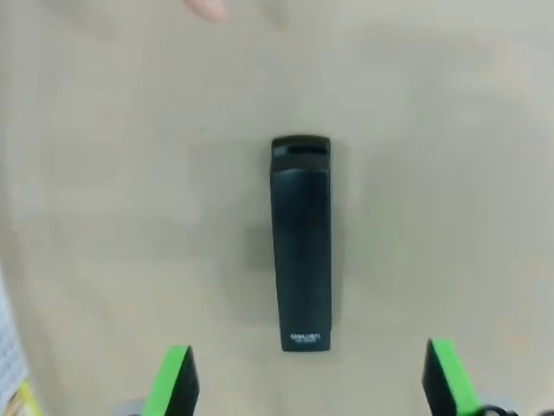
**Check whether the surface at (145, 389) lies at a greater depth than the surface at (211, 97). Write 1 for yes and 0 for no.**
1

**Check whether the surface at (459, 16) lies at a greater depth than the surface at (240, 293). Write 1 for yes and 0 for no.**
0

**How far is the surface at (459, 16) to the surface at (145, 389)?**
32.3 cm

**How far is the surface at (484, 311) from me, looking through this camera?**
25.3 cm

